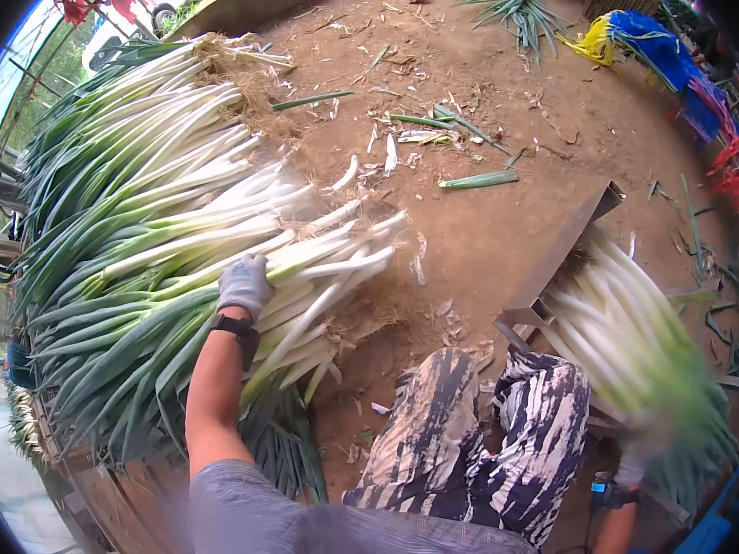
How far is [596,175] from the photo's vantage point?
2.093 feet

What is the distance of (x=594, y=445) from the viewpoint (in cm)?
51.6

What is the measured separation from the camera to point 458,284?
2.315 ft

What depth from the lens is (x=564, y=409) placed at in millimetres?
262

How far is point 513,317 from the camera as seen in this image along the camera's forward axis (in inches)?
18.53

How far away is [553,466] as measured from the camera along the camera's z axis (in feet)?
0.811

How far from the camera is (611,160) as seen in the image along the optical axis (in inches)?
25.17

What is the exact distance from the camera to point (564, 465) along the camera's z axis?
0.244m

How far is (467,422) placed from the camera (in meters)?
0.350
